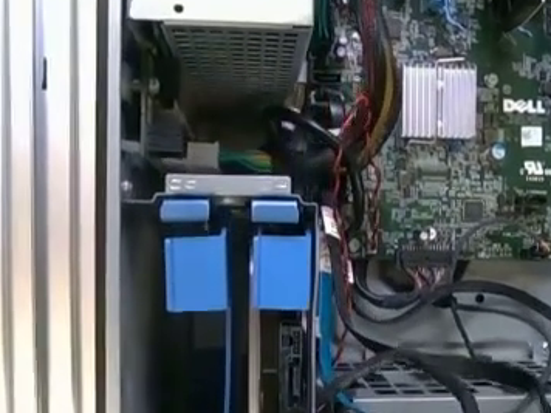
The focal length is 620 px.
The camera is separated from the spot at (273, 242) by twenty-two centimetres.
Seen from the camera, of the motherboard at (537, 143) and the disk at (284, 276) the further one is the motherboard.
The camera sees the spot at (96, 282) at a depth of thirty-seven centimetres.
